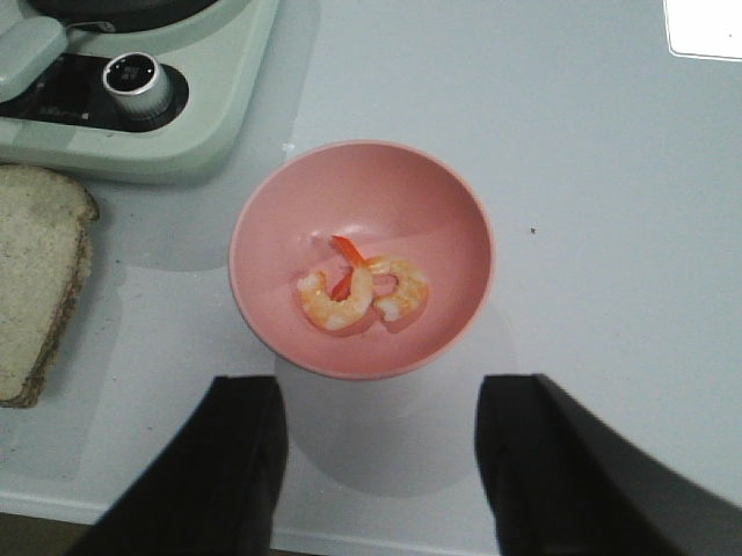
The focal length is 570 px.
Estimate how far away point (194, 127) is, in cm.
32.2
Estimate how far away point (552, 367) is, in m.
0.317
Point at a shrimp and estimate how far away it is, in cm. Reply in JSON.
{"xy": [408, 295], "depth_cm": 32.2}
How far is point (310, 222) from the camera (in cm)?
33.0
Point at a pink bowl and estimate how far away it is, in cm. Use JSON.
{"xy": [379, 194], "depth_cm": 33.3}
